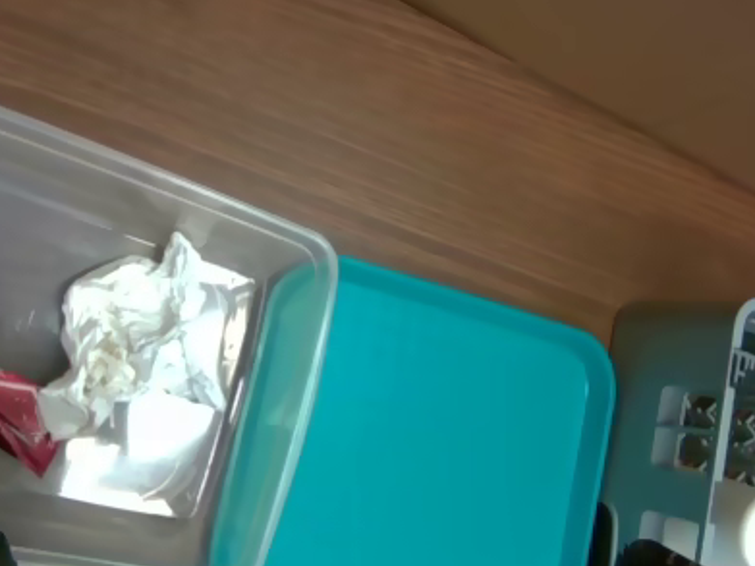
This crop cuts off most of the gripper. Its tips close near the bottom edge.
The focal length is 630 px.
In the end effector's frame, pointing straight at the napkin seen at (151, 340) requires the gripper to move down.
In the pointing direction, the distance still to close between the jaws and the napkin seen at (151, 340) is 0.234 meters.
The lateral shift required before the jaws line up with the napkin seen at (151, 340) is 0.090 meters left.
